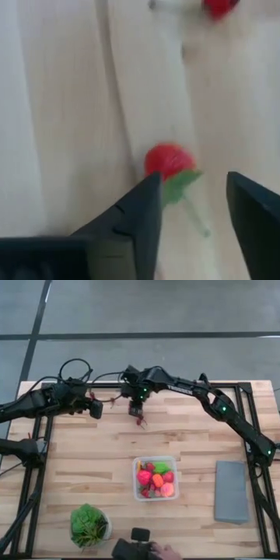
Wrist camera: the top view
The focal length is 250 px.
How far do I shift left or right to line up with the green leaf at pixel [178, 186], in cm? No need to be exact. Tell me briefly.
Answer: I'd say 1 cm to the left.
